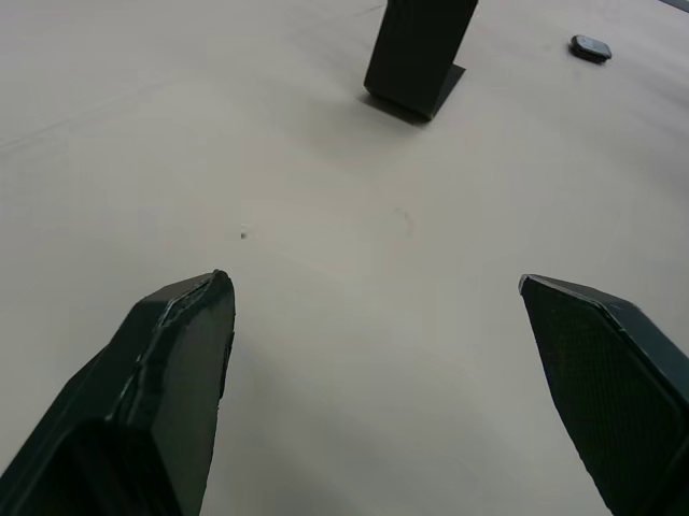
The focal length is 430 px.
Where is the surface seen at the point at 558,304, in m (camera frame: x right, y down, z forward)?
(0.043, 0.009, 0.085)

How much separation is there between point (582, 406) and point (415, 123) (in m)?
0.25

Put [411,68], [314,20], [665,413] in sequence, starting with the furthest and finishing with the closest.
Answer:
[314,20] → [411,68] → [665,413]

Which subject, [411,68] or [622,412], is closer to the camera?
[622,412]

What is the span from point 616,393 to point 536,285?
1.24 inches

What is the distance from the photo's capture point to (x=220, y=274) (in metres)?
0.09

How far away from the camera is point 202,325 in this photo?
2.90 inches

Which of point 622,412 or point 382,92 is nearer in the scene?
point 622,412

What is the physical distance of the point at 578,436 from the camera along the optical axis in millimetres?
77

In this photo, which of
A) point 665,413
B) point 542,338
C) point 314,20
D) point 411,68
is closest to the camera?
point 665,413

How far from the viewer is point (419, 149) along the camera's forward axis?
0.919 ft

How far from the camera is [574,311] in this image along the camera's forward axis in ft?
0.26

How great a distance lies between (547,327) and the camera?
0.292ft

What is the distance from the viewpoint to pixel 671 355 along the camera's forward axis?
0.204 feet

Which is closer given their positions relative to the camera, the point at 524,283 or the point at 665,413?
the point at 665,413

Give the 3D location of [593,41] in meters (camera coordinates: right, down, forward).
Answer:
(0.278, -0.240, 0.461)

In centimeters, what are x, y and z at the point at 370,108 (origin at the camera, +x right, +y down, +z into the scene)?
(2.0, -10.5, 29.8)

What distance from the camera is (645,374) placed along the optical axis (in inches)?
2.40

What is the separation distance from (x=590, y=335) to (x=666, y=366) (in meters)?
0.01

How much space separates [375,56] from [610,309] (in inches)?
9.43

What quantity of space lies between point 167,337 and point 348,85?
0.927ft

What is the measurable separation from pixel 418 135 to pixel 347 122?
0.162 ft

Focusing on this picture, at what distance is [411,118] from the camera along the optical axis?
0.30 metres
